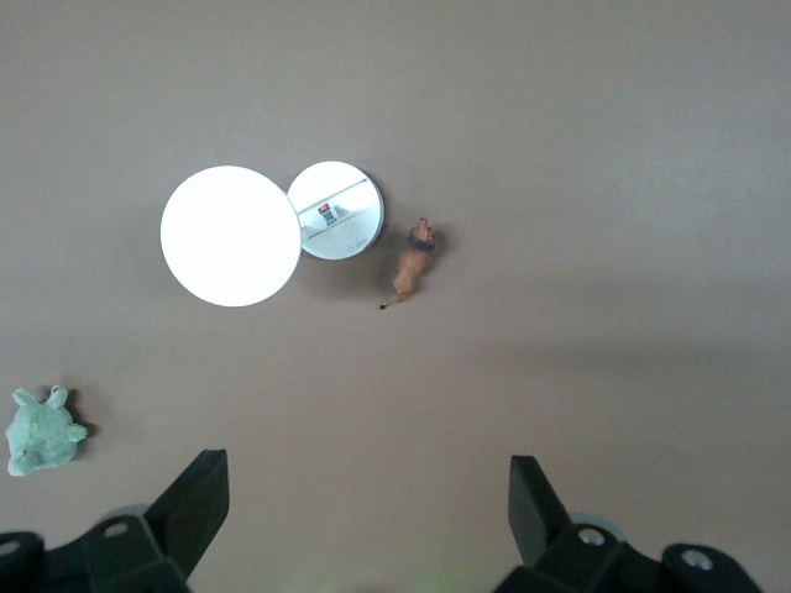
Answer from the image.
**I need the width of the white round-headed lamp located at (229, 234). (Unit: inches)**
4.6in

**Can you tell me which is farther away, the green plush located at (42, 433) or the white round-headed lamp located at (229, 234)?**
the green plush

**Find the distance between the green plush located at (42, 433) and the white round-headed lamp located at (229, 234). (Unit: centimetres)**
51.1cm

